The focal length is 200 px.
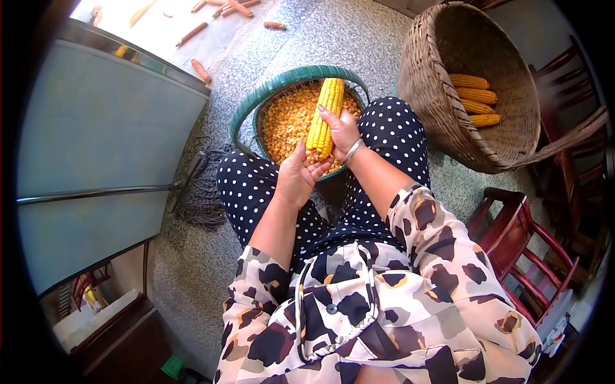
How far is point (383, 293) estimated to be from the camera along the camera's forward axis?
0.576 feet

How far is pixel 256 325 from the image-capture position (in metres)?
0.21

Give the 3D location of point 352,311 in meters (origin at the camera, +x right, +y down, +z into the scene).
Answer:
(0.035, 0.129, 0.173)

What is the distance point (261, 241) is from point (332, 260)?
0.12 metres

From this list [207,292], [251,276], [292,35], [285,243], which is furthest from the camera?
[207,292]

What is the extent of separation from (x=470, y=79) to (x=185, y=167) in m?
1.28

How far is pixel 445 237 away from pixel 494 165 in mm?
281

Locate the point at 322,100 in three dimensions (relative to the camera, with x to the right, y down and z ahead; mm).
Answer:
(9, -167, 359)

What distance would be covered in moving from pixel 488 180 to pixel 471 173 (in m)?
0.14

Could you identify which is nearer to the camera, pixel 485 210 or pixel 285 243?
pixel 285 243

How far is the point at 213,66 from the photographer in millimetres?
693

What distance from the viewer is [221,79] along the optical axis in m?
0.70

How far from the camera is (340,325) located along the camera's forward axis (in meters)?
0.17

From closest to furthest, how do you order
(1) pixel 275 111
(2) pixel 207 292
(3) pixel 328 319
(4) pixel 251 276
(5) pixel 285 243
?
(3) pixel 328 319 < (4) pixel 251 276 < (5) pixel 285 243 < (1) pixel 275 111 < (2) pixel 207 292

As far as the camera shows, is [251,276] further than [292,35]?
No

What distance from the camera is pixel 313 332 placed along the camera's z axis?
164 mm

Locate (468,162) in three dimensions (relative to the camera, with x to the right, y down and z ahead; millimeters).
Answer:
(357, -58, 368)

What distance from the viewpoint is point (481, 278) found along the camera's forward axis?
0.14 meters

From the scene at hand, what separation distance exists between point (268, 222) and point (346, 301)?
186mm

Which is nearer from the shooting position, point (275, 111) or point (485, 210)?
point (275, 111)

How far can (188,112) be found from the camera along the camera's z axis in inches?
24.43

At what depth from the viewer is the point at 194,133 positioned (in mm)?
725

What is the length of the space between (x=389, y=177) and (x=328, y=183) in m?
0.45
